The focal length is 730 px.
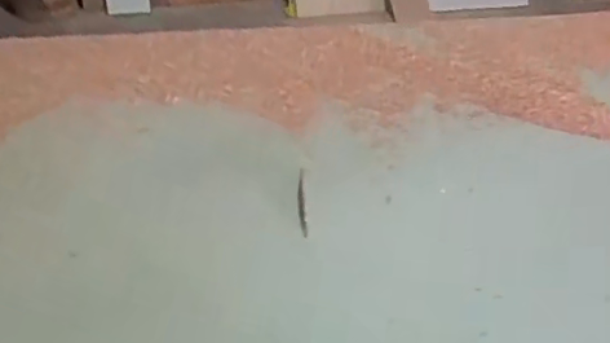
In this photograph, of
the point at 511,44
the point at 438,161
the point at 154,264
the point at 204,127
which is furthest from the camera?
the point at 511,44

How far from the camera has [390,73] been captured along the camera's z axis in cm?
127.0

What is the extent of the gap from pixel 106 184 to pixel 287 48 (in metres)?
0.474

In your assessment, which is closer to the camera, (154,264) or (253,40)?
(154,264)

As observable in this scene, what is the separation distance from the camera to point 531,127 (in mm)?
1096

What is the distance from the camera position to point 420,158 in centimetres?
103.9

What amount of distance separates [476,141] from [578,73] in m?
0.311

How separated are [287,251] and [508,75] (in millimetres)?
537

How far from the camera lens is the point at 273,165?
1.067 metres

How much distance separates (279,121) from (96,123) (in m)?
0.276

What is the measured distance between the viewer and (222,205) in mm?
986

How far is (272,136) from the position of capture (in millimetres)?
1123

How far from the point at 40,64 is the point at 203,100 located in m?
0.306

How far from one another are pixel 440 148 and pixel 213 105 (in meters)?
0.392

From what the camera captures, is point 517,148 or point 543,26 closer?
point 517,148

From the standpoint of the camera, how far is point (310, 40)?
4.508 ft

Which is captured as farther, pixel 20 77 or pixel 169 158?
pixel 20 77

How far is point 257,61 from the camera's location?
1.312 meters

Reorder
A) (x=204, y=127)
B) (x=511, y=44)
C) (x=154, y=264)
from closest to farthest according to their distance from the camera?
(x=154, y=264), (x=204, y=127), (x=511, y=44)

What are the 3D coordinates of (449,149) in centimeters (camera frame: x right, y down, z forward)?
(21.4, -3.3, 106.4)

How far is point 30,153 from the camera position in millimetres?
1043

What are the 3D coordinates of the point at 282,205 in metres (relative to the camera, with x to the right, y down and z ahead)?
(-0.027, 0.044, 0.972)

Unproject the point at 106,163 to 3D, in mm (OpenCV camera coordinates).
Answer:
(-261, -10, 1049)
